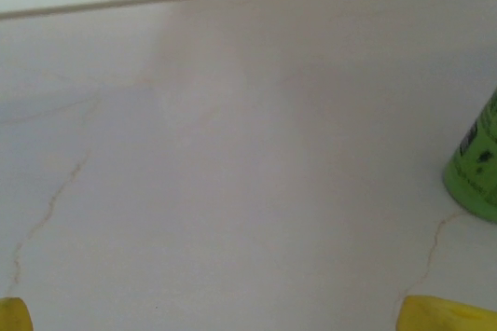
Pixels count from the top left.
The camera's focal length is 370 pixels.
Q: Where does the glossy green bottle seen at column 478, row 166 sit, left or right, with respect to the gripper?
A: right
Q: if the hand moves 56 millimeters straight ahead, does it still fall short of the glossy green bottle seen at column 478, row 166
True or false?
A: true
